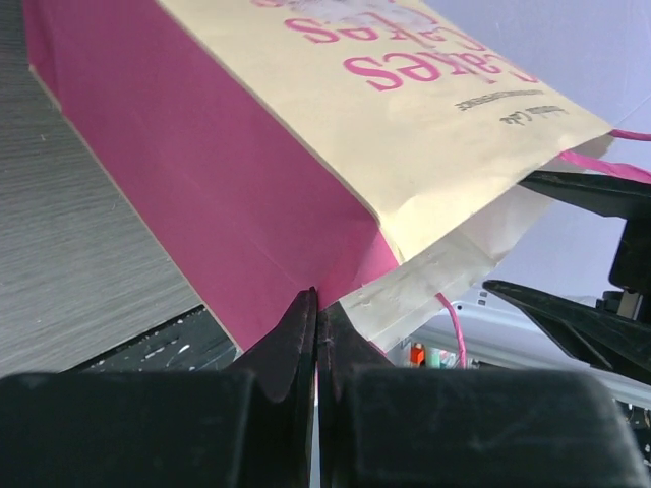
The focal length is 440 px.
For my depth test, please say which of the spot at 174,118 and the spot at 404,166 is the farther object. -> the spot at 174,118
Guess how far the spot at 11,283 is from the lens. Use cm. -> 29.6cm
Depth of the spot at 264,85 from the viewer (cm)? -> 13.5cm
